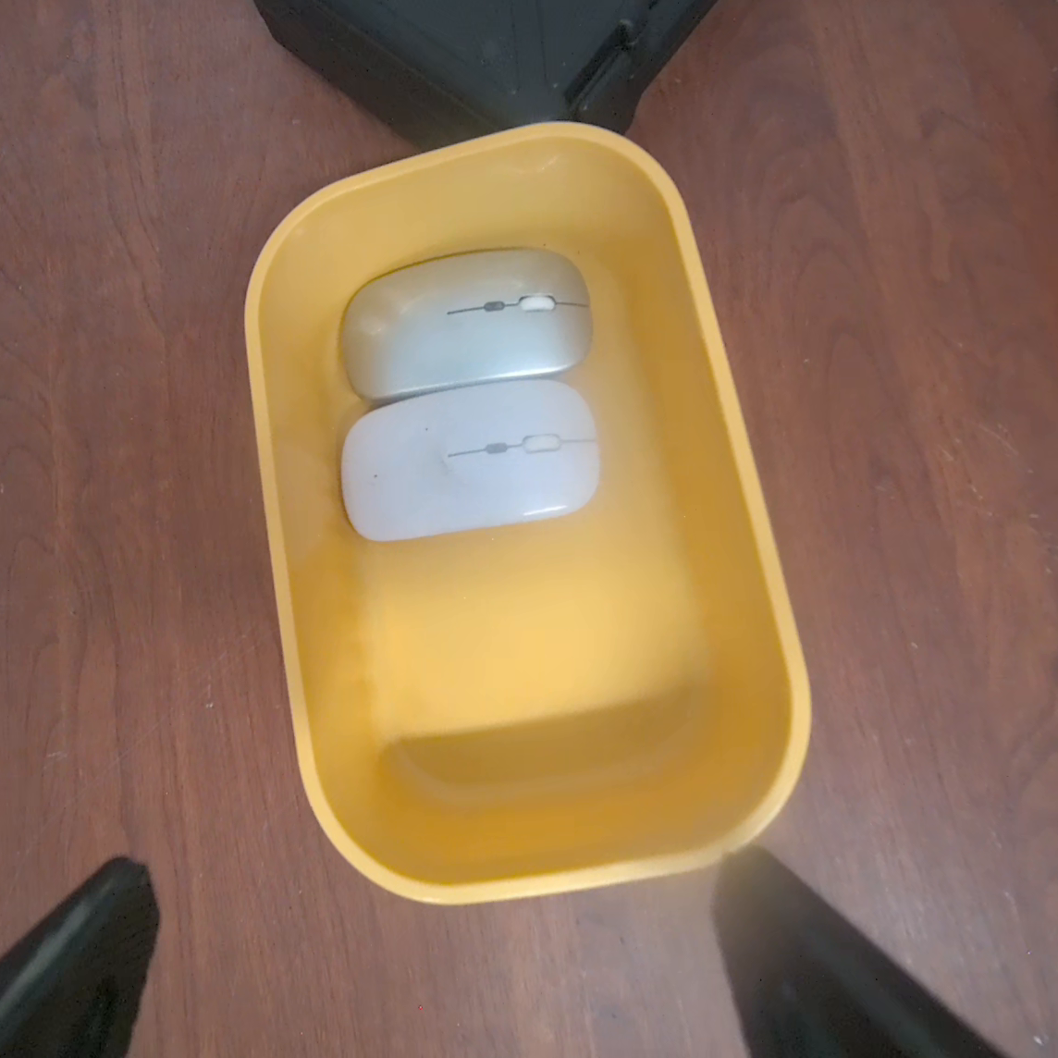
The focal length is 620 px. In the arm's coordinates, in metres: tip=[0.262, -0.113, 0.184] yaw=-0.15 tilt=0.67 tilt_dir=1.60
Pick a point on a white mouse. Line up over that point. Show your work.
White mouse: at (465, 459)
Where the gripper would land: (500, 725)
Offset right in the image ≈ -0.010 m
Offset up in the image ≈ 0.103 m
Image right, in the arm's axes = (cos(yaw), sin(yaw)) = (cos(-0.15), sin(-0.15)) = (0.989, -0.149)
Image up, in the arm's axes = (-sin(yaw), cos(yaw)) = (0.149, 0.989)
Move = offset right × image right + offset up × image up = -0.010 × (0.989, -0.149) + 0.103 × (0.149, 0.989) = (0.005, 0.103) m
Target = tip + move = (0.262, -0.113) + (0.005, 0.103) = (0.267, -0.010) m
Distance to move = √(0.005² + 0.103²) = 0.103 m
Already lined up (within 0.02 m)? 0.103 ≥ 0.02, so no
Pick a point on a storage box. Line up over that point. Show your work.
Storage box: at (551, 682)
Where the gripper would land: (500, 725)
Offset right in the image ≈ 0.023 m
Offset up in the image ≈ 0.017 m
Image right, in the arm's axes = (cos(yaw), sin(yaw)) = (cos(-0.15), sin(-0.15)) = (0.989, -0.149)
Image up, in the arm's axes = (-sin(yaw), cos(yaw)) = (0.149, 0.989)
Move = offset right × image right + offset up × image up = 0.023 × (0.989, -0.149) + 0.017 × (0.149, 0.989) = (0.025, 0.013) m
Target = tip + move = (0.262, -0.113) + (0.025, 0.013) = (0.287, -0.100) m
Distance to move = √(0.025² + 0.013²) = 0.028 m
Already lined up (within 0.02 m)? 0.028 ≥ 0.02, so no
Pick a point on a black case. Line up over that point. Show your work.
Black case: at (471, 43)
Where the gripper would land: (500, 725)
Offset right in the image ≈ -0.002 m
Offset up in the image ≈ 0.252 m
Image right, in the arm's axes = (cos(yaw), sin(yaw)) = (cos(-0.15), sin(-0.15)) = (0.989, -0.149)
Image up, in the arm's axes = (-sin(yaw), cos(yaw)) = (0.149, 0.989)
Move = offset right × image right + offset up × image up = -0.002 × (0.989, -0.149) + 0.252 × (0.149, 0.989) = (0.036, 0.250) m
Target = tip + move = (0.262, -0.113) + (0.036, 0.250) = (0.298, 0.137) m
Distance to move = √(0.036² + 0.250²) = 0.253 m
Already lined up (within 0.02 m)? 0.253 ≥ 0.02, so no
